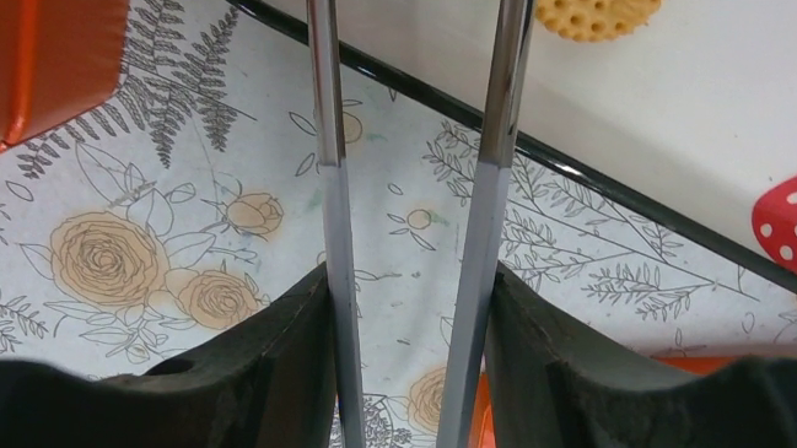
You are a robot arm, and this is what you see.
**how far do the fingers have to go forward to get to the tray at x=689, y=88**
Approx. 6.2 cm

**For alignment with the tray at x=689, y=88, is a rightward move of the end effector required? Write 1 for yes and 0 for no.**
1

